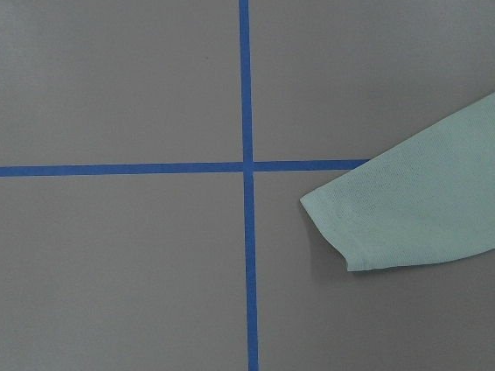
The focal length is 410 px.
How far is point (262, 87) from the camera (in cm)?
41.4
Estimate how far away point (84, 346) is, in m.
0.39
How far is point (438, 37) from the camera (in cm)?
41.6
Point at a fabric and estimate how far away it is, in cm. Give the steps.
Location: (416, 205)
Opposite edges: (397, 146), (458, 258)
Apparent size = sqrt((458 - 397)^2 + (258 - 146)^2) = 128 px
True size: about 12.3 cm
Depth = focal length * true size / apparent size = 410 * 12.3 / 128 = 39.4 cm
